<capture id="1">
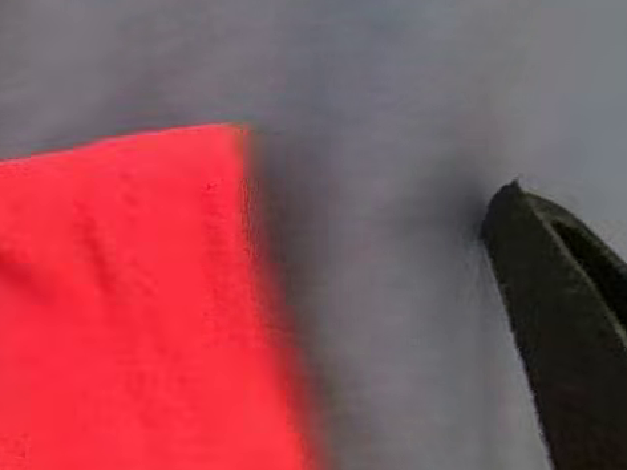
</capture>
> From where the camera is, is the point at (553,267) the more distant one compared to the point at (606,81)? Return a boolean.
false
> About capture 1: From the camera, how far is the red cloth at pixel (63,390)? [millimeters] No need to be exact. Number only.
125
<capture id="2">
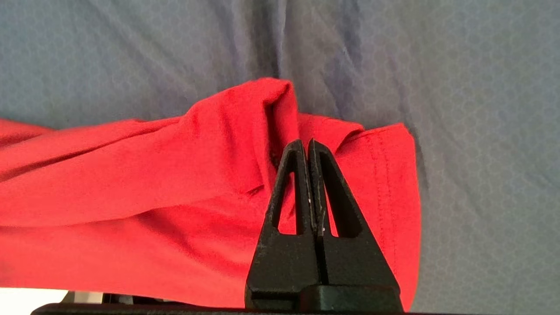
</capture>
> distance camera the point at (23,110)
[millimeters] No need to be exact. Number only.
208
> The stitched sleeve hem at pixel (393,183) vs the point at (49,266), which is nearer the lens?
stitched sleeve hem at pixel (393,183)
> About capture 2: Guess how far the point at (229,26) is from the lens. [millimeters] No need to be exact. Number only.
178
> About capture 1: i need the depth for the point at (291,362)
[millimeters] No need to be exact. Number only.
132
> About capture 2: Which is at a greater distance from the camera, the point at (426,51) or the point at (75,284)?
point at (75,284)
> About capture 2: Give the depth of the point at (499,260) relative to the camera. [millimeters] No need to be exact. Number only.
179
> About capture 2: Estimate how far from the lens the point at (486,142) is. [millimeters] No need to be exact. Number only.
170
